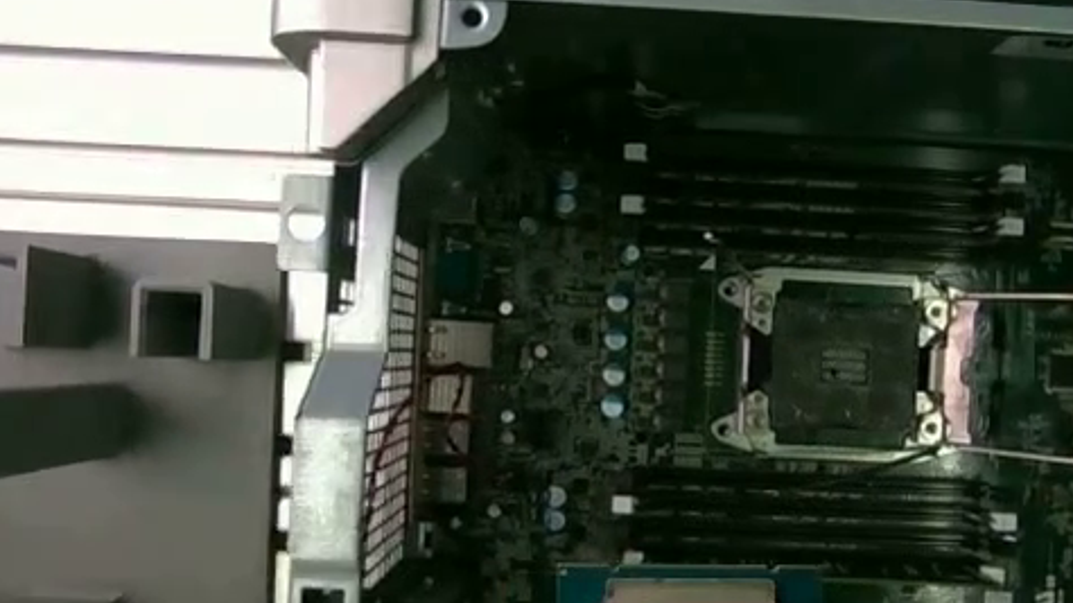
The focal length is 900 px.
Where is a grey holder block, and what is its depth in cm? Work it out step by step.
Location: (202, 324)
Opposite edges: (131, 318), (271, 324)
Size in the image = sqrt((271 - 131)**2 + (324 - 318)**2) = 140 px
Physical size ~ 5.4 cm
Distance = focal length * physical size / size in the image = 900 * 5.4 / 140 = 34.7 cm
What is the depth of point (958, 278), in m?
0.36
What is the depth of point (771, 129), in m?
0.36
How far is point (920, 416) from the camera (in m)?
0.36
